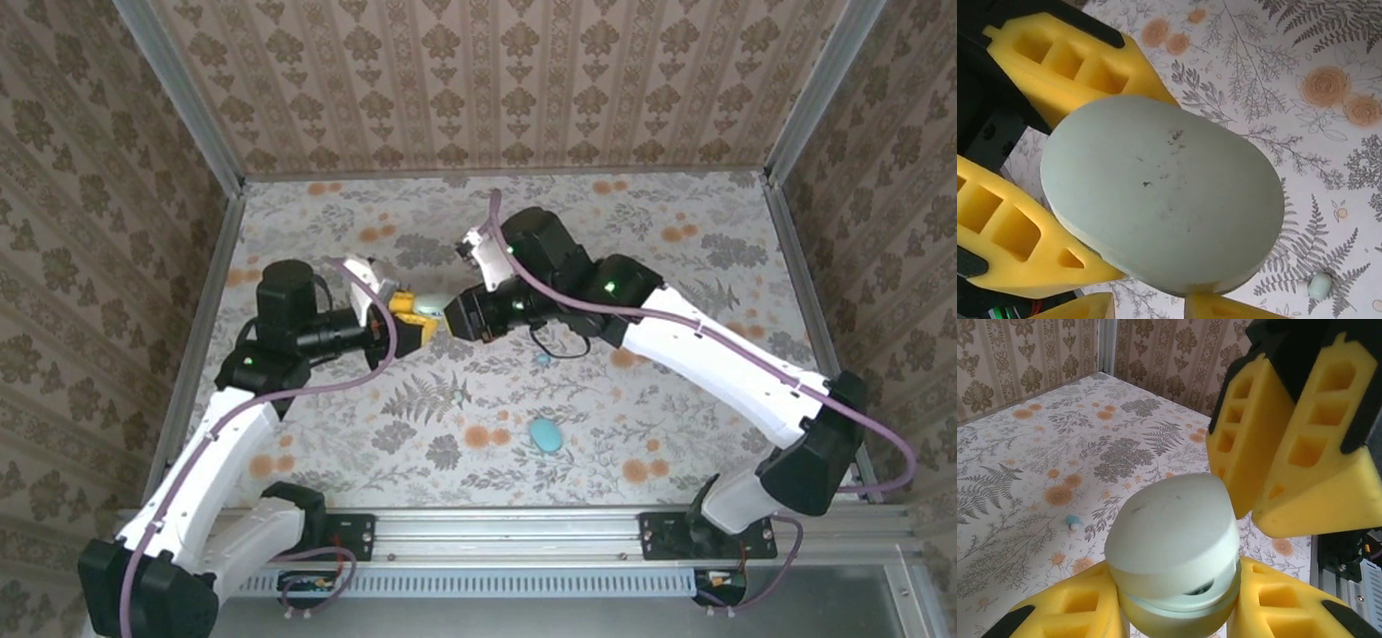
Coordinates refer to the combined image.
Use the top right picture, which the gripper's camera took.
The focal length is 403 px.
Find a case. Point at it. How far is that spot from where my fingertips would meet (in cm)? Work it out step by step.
Where the fingertips would meet: at (1149, 309), depth ≈ 9.3 cm
Case: at (1319, 286), depth ≈ 31.3 cm
Forward = object depth - fingertip depth = 31.3 - 9.3 = 22.0 cm
Right of the fingertips ≈ 13.7 cm
Down from the fingertips ≈ 6.7 cm
Straight-line distance = √(forward² + right² + down²) = √(22.0² + 13.7² + 6.7²) = 26.8 cm
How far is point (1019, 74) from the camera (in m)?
0.118
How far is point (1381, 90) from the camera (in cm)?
34.0
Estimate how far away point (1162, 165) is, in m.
0.093
